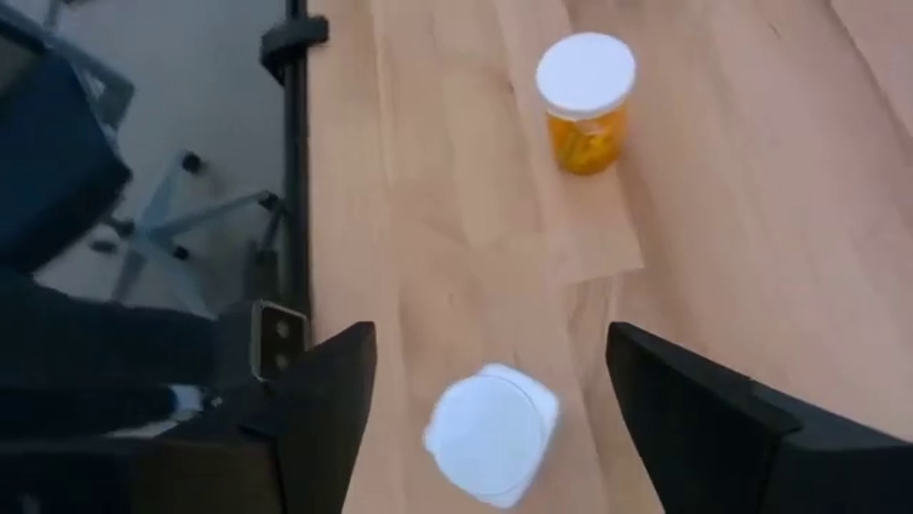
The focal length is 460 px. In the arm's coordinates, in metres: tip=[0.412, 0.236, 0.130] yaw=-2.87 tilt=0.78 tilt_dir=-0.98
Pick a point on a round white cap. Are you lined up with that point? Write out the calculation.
Round white cap: at (487, 430)
Going straight down, the gripper lands at: (538, 380)
Gap right in the picture: about -0.016 m
Gap up in the picture: about -0.019 m
Picture right, in the arm's axes = (cos(yaw), sin(yaw)) = (cos(-2.87), sin(-2.87)) = (-0.963, -0.268)
Picture up, in the arm's axes = (-sin(yaw), cos(yaw)) = (0.268, -0.963)
Move = gap right * picture right + gap up * picture up = -0.016 * (-0.963, -0.268) + (-0.019) * (0.268, -0.963) = (0.010, 0.023) m
Goal = tip + move = (0.412, 0.236) + (0.010, 0.023) = (0.422, 0.259) m
Distance to move = sqrt(0.010^2 + 0.023^2) = 0.025 m
Lined up (within 0.02 m)? 0.025 >= 0.02, so no
